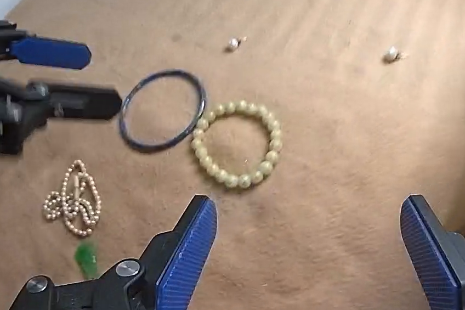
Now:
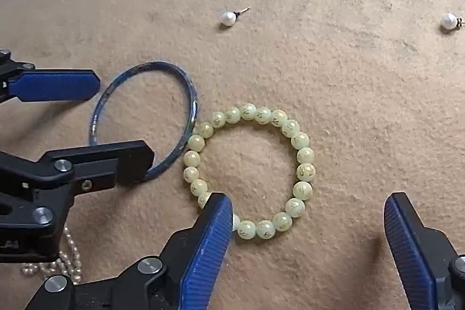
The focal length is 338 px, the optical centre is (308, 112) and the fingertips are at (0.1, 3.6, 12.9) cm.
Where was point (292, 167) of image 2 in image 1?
[267, 142]
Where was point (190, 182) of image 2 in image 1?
[195, 149]
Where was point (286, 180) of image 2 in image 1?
[262, 151]
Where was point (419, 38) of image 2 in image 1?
[366, 65]
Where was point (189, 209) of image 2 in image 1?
[192, 166]
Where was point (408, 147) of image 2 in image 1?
[348, 134]
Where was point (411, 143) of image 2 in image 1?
[350, 132]
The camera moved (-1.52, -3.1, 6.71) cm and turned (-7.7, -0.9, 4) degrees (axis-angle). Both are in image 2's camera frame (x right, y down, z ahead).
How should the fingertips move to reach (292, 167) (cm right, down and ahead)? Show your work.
Same point in image 1: (267, 142)
Lens distortion: small
Corrected for the turn = (267, 142) rotated by (7.7, 0.9, -4) degrees = (273, 99)
Disparity in y = 99 - 167 = -68 px
Pixels from centre = 99 - 112 = -13 px
Depth = (focal length × move down - pixels from centre × move ahead) / disparity = (338 × (-3.1) - (-13) × 6.71) / (-68) = (-1047.8 - (-87.23)) / (-68) = -960.57 / (-68) = 14.1 cm
Right of the camera = (x - centre x) × depth / focal length = (292 - 308) × 14.1 / 338 = -0.7 cm
Down from the camera = (y - centre y) × depth / focal length = (167 - 112) × 14.1 / 338 = 2.3 cm
From the fingertips = (right, down, depth) - fingertips = (-0.7, 2.3, 14.1) - (0.1, 3.6, 12.9) = (-0.8, -1.3, 1.2) cm
Between the fingers? no
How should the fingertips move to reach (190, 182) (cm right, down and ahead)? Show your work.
Same point in image 1: (195, 149)
Lens distortion: small
Corrected for the turn = (195, 149) rotated by (7.7, 0.9, -4) degrees = (203, 111)
Disparity in y = 111 - 182 = -71 px
Pixels from centre = 111 - 112 = -1 px
Depth = (focal length × move down - pixels from centre × move ahead) / disparity = (338 × (-3.1) - (-1) × 6.71) / (-71) = (-1047.8 - (-6.71)) / (-71) = -1041.09 / (-71) = 14.7 cm
Right of the camera ≈ -5.4 cm
Down from the camera ≈ 3.2 cm
From the fingertips = (right, down, depth) - fingertips = (-5.4, 3.2, 14.7) - (0.1, 3.6, 12.9) = (-5.5, -0.4, 1.8) cm
Between the fingers? no
